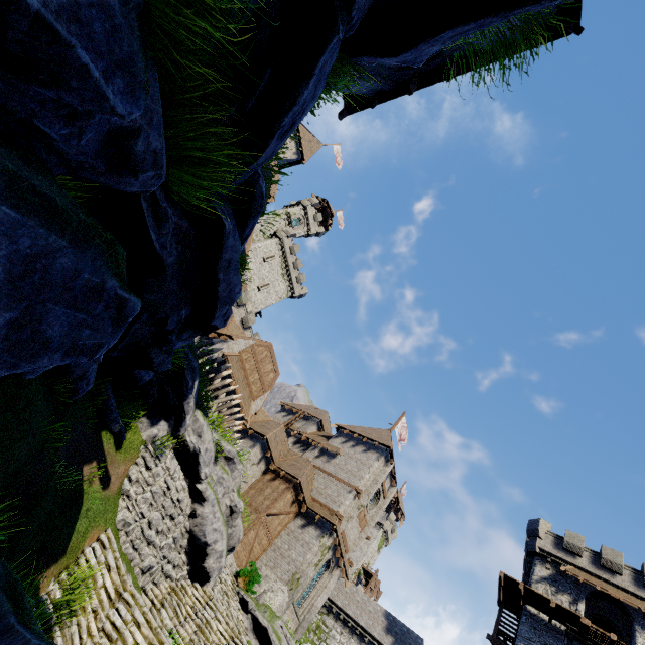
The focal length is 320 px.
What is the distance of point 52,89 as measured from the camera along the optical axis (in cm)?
185

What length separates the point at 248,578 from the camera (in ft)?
67.6

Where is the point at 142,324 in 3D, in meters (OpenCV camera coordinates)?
(-3.35, 0.03, 6.00)

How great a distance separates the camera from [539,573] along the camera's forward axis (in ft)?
89.6

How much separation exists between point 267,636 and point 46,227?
1000 inches

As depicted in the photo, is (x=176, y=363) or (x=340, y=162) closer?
(x=176, y=363)

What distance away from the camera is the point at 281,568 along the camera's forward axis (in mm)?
22922

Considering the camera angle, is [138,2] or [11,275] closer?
[11,275]

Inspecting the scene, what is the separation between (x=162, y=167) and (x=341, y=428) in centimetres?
3451

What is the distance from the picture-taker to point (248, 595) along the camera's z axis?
1956 centimetres

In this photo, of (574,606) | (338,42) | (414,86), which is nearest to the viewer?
(338,42)

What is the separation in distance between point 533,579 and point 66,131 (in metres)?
39.0

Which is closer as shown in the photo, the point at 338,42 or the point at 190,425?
the point at 338,42

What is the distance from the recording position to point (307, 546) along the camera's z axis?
946 inches

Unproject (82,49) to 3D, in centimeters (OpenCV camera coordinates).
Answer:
(-122, -139, 164)

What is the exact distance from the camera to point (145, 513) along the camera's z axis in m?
11.1

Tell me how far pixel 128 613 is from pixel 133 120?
457 inches

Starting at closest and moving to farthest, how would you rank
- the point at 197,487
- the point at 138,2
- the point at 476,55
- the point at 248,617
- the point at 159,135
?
the point at 138,2
the point at 159,135
the point at 476,55
the point at 197,487
the point at 248,617

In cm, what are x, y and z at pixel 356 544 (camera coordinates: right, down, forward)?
(293, 1928, 2798)

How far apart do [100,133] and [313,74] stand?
2538 mm

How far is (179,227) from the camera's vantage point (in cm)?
508

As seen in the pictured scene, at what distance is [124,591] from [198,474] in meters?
4.18

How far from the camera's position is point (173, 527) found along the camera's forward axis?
40.5ft
